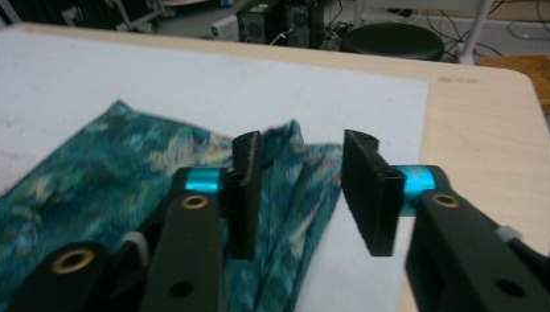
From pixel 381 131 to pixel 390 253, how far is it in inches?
7.46

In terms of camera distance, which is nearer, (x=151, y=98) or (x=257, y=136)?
(x=257, y=136)

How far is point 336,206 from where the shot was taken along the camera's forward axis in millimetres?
205

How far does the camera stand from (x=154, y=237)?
67 millimetres

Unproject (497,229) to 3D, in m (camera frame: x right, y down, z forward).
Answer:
(0.050, 0.017, 0.064)

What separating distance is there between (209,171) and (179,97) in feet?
0.90

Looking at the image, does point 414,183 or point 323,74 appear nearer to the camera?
point 414,183

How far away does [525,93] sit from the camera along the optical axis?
30.8cm

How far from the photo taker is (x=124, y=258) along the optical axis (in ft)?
0.19

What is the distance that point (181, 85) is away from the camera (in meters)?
0.35

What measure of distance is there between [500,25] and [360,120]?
7.471 ft

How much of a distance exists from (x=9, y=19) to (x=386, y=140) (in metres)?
2.10

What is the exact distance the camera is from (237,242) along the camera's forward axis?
8.3 centimetres

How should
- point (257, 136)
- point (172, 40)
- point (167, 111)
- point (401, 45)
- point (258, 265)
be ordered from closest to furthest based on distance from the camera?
point (257, 136), point (258, 265), point (167, 111), point (172, 40), point (401, 45)

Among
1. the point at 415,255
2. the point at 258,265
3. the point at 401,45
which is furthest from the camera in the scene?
the point at 401,45

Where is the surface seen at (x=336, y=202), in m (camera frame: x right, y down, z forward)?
(0.044, 0.034, 0.206)

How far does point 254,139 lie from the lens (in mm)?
98

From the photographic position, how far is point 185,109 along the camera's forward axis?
312 millimetres

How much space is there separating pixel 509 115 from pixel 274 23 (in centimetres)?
148.9

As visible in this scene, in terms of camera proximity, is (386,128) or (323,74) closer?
(386,128)

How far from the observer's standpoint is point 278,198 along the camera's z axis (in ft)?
0.65

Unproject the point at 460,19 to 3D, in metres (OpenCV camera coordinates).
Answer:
(1.193, -0.879, 1.840)
